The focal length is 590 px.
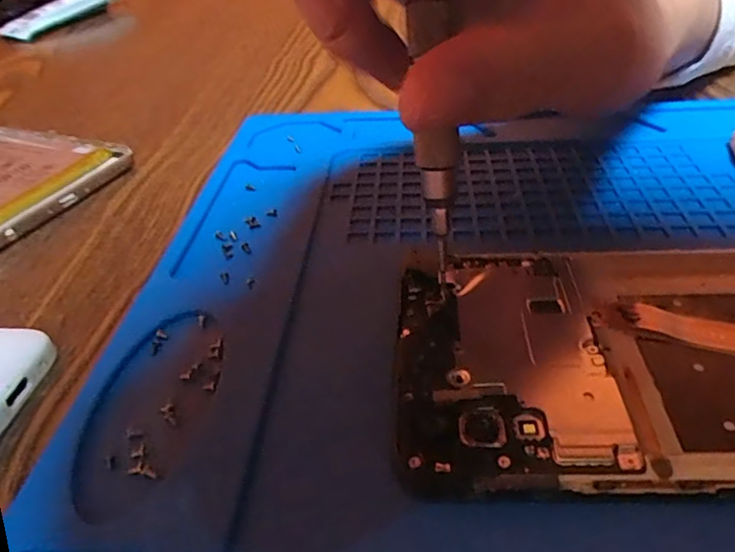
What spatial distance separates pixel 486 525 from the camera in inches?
4.00

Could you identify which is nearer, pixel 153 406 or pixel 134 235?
pixel 153 406

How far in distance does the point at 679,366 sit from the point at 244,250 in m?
0.12

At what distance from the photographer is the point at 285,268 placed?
165mm

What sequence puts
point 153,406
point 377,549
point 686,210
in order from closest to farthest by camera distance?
point 377,549 → point 153,406 → point 686,210

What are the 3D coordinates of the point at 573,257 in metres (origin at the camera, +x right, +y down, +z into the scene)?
(0.054, -0.005, 0.151)

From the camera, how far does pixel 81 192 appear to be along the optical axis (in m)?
0.21

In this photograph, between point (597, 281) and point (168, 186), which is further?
point (168, 186)

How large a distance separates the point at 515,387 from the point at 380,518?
0.120ft

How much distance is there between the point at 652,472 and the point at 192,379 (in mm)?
96

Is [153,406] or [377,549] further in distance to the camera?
[153,406]

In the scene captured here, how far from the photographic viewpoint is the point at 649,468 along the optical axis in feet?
0.33

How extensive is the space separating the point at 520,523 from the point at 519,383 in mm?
27

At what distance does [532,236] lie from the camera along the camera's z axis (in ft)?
0.57

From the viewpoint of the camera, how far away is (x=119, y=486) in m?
0.11

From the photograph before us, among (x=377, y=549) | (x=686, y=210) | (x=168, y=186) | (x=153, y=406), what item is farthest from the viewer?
(x=168, y=186)

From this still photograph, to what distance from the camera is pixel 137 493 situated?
11.1 cm

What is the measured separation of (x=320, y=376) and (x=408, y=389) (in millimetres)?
24

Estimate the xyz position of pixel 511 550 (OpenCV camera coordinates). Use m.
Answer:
(0.025, 0.047, 0.098)

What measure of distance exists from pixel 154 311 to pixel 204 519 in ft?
0.21

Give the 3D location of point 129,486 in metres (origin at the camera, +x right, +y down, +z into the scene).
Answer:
(-0.045, 0.040, 0.113)

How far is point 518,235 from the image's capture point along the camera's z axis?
0.569 feet

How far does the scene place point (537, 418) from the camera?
110 millimetres
